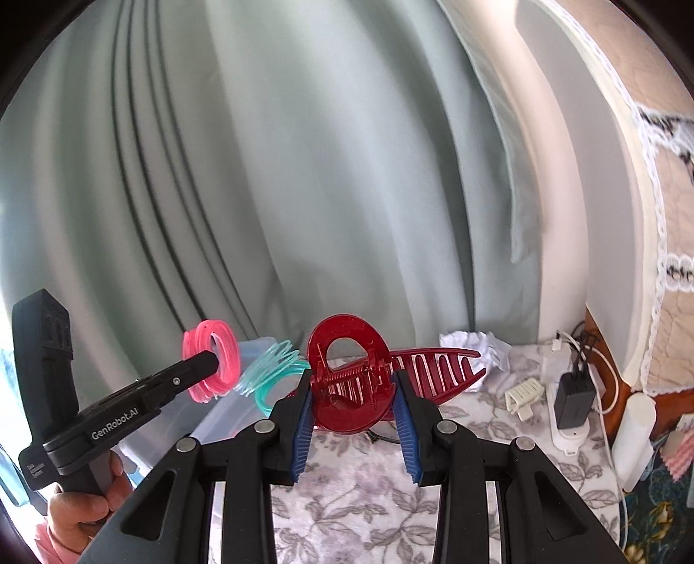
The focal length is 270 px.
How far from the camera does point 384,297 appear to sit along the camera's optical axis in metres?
0.427

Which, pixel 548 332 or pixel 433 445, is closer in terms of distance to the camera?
pixel 433 445

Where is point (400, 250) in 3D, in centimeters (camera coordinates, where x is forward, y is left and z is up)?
(37.2, -7.1, 7.1)

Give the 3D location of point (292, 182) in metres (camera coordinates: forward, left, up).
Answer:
(0.370, 0.088, 0.177)

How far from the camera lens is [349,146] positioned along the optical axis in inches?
12.48

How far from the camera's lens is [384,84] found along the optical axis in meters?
0.260

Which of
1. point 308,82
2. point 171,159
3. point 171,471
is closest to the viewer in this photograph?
point 171,471

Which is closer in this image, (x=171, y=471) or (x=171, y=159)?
(x=171, y=471)

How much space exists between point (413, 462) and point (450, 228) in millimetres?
333

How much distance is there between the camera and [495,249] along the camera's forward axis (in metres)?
0.356

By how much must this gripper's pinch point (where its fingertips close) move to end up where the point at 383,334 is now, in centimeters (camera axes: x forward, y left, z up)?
(33.7, -5.7, -2.5)

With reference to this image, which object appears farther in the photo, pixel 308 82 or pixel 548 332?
pixel 548 332

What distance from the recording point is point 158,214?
0.425m

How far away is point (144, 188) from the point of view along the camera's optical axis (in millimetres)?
378

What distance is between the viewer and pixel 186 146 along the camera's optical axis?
37.9 centimetres

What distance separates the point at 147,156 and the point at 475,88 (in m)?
0.581

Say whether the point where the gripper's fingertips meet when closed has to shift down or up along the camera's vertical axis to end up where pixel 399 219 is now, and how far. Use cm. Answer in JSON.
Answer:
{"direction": "up", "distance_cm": 14.6}

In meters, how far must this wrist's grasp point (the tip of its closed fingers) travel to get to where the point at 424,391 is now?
0.039

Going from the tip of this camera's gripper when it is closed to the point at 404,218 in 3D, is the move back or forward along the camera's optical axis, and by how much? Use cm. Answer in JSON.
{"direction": "forward", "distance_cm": 21.8}

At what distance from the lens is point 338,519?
0.245m

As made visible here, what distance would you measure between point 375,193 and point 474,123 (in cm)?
16.8

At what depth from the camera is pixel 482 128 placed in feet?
0.837

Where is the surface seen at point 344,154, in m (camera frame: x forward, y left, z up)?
(0.326, 0.008, 0.199)

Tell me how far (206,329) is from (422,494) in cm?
30.1

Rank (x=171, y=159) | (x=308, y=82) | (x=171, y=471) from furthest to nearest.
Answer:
(x=171, y=159), (x=308, y=82), (x=171, y=471)

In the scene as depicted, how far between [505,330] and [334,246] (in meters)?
0.341

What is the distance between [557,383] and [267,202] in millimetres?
540
